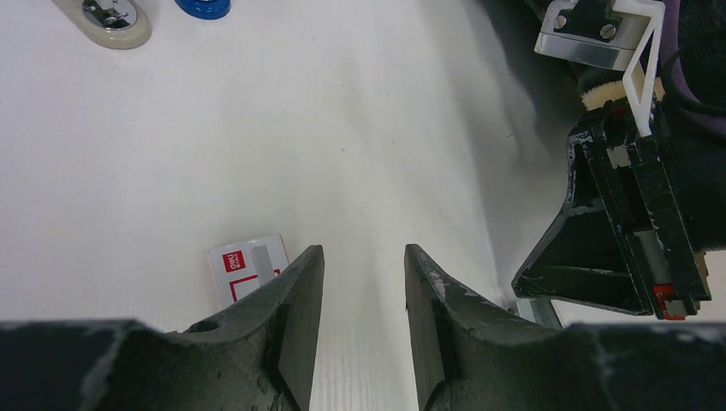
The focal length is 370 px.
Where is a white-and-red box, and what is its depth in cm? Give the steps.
Location: (248, 261)
Opposite edges: (214, 279), (287, 259)
Apparent size = sqrt((287 - 214)^2 + (279 - 259)^2) = 76 px
Real size: about 3.8 cm
Distance from the camera = focal length * real size / apparent size = 370 * 3.8 / 76 = 18.5 cm
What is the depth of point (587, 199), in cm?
18.6
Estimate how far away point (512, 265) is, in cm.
28.0
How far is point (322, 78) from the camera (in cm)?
28.0
